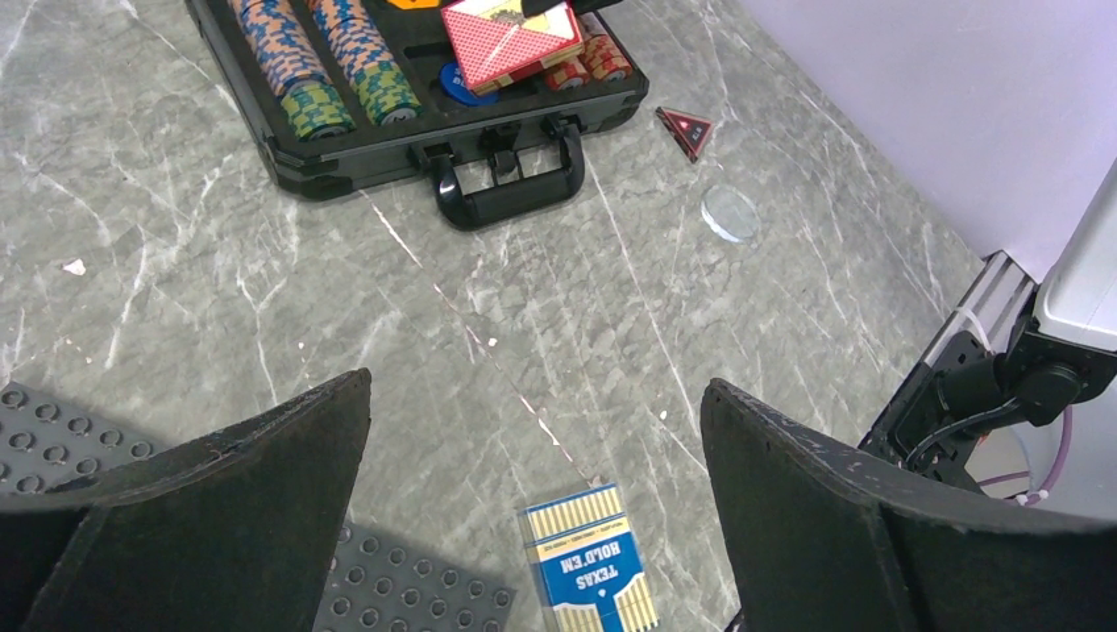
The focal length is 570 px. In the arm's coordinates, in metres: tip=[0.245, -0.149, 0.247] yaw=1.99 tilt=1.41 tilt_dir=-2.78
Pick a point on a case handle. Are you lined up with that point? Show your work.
Case handle: at (494, 204)
Where the gripper would land if it went straight down: (417, 526)
Error right in the picture: about 0.025 m
Error up in the picture: about 0.235 m
Picture right, in the arm's axes = (cos(yaw), sin(yaw)) = (cos(1.99), sin(1.99)) = (-0.407, 0.913)
Picture up, in the arm's axes = (-sin(yaw), cos(yaw)) = (-0.913, -0.407)
Move = error right * picture right + error up * picture up = 0.025 * (-0.407, 0.913) + 0.235 * (-0.913, -0.407) = (-0.225, -0.073) m
New position = tip + move = (0.245, -0.149) + (-0.225, -0.073) = (0.020, -0.222) m
Distance to move = sqrt((-0.225)^2 + (-0.073)^2) = 0.237 m
Lined up (within 0.02 m)? 0.237 >= 0.02, so no
